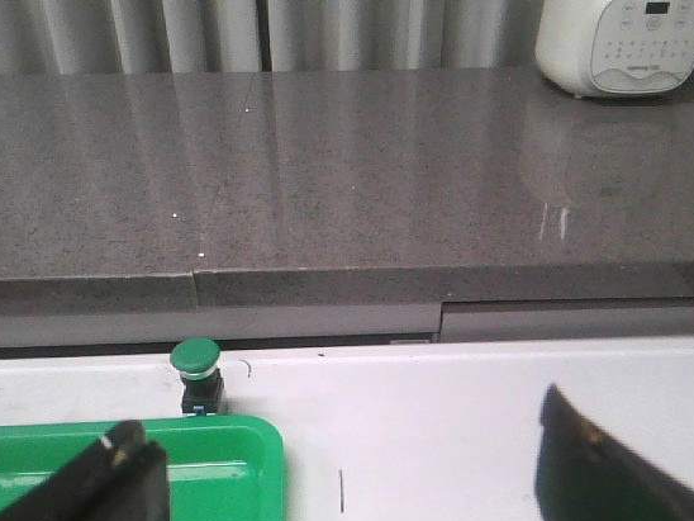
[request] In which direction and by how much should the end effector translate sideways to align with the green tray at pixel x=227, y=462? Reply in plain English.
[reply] Around 0.089 m to the left.
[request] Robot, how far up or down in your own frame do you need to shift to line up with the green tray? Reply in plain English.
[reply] Around 0.227 m down, I think.
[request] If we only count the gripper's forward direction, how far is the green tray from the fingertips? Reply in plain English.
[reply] 0.313 m.
